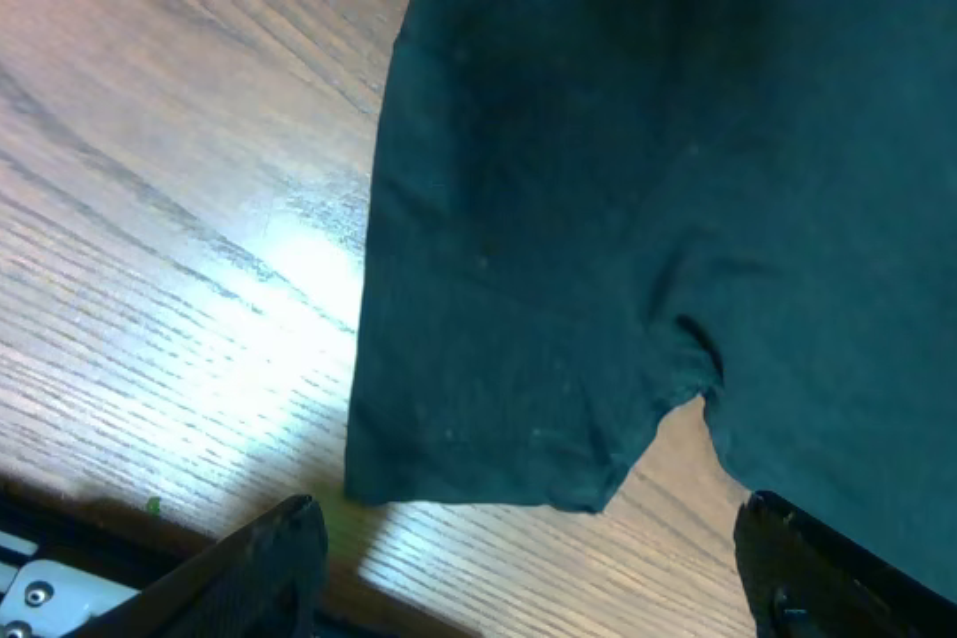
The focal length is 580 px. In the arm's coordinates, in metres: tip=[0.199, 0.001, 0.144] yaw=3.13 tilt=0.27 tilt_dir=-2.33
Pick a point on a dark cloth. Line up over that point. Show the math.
Dark cloth: pixel (731, 201)
Spot straight below the gripper: (462, 306)
Gap right in the image ≈ 0.117 m
Gap up in the image ≈ 0.043 m
Image right, in the arm's axes = (cos(yaw), sin(yaw)) = (cos(3.13), sin(3.13)) = (-1.000, 0.012)
Image up, in the arm's axes = (-sin(yaw), cos(yaw)) = (-0.012, -1.000)
Move = gap right * image right + gap up * image up = 0.117 * (-1.000, 0.012) + 0.043 * (-0.012, -1.000) = (-0.118, -0.042) m
Goal = tip + move = (0.199, 0.001) + (-0.118, -0.042) = (0.081, -0.041) m
Distance to move = sqrt((-0.118)^2 + (-0.042)^2) = 0.125 m
Lined up to begin with (within 0.02 m)? 0.125 >= 0.02, so no
